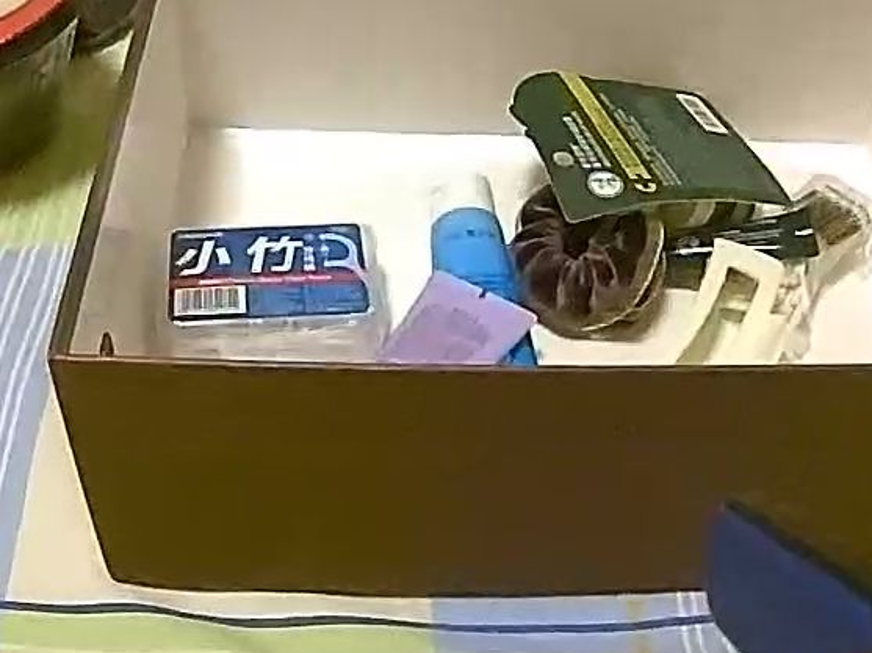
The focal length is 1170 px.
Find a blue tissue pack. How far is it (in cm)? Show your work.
Pixel: (271, 274)
Endpoints: (168, 278), (372, 272)
Span in pixels = √((372 − 168)² + (278 − 272)²) = 204 px
Actual span ≈ 7.6 cm
Depth = focal length × actual span / span in pixels = 1170 × 7.6 / 204 = 43.6 cm
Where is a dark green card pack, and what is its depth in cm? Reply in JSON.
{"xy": [642, 144], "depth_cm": 46.3}
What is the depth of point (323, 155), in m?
0.53
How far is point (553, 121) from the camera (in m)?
0.47
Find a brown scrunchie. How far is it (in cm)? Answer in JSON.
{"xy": [584, 256], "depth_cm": 44.7}
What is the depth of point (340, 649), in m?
0.36
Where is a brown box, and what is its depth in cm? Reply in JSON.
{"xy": [508, 475], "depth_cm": 32.1}
